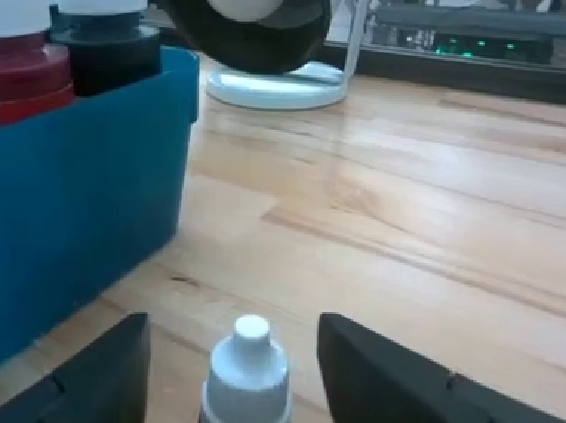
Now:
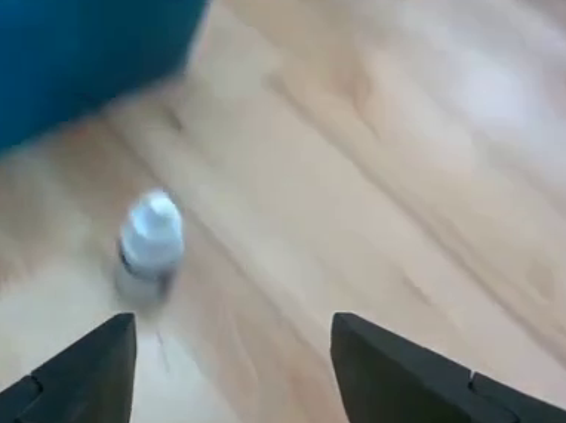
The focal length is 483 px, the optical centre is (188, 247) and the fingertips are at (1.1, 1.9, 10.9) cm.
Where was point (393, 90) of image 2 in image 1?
[395, 190]
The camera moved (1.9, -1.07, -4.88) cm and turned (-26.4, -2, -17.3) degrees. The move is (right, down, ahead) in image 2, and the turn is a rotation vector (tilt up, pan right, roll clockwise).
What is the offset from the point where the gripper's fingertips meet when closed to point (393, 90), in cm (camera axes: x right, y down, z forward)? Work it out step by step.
Match in image 1: (395, 190)
Lens distortion: small
Without the rotation = (395, 190) rotated by (26.4, 2, 17.3) degrees = (494, 18)
Parallax in x = 494 − 393 = 101 px
Pixels from centre = 494 − 188 = 306 px
Depth = (focal length × move right − pixels from centre × move ahead) / parallax = (483 × 1.9 − 306 × (-4.88)) / 101 = (917.7 − (-1493.28)) / 101 = 2410.98 / 101 = 23.9 cm
Right of the camera = (x − centre x) × depth / focal length = (393 − 188) × 23.9 / 483 = 10.1 cm
Down from the camera = (y − centre y) × depth / focal length = (90 − 247) × 23.9 / 483 = -7.8 cm
From the fingertips = (right, down, depth) − fingertips = (10.1, -7.8, 23.9) − (1.1, 1.9, 10.9) = (9.0, -9.7, 13.0) cm
Between the fingers? no
